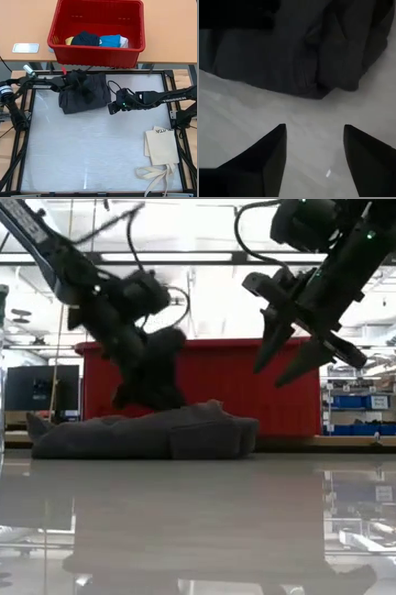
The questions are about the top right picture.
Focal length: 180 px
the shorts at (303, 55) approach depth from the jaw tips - 0.087m
